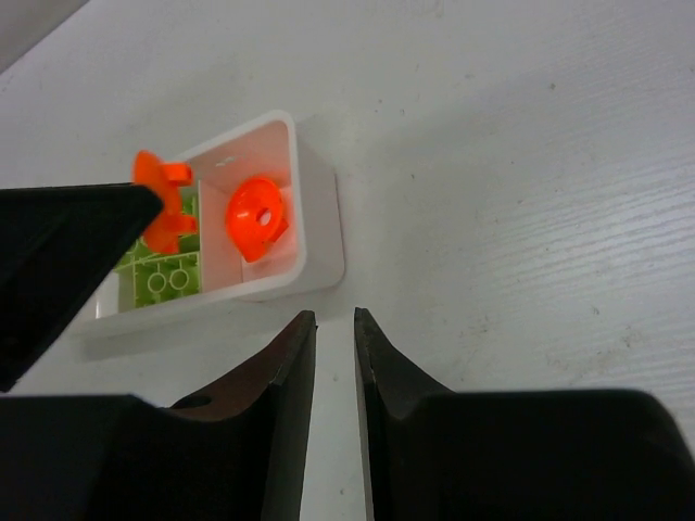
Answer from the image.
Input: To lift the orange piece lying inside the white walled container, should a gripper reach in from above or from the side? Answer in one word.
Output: Above
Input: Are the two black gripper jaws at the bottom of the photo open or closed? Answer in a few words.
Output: Slightly open
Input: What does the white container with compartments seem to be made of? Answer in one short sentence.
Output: It seems to be made of plastic.
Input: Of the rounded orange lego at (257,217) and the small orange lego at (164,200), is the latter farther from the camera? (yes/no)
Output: no
